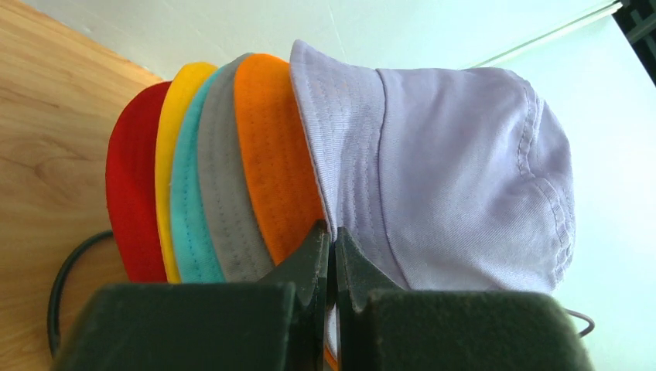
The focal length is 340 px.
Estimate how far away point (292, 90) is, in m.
0.145
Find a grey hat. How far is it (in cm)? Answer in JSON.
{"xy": [242, 253], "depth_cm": 12.6}
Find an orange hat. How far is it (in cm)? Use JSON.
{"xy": [283, 189], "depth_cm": 12.8}
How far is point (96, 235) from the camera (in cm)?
23.9
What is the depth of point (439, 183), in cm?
15.2
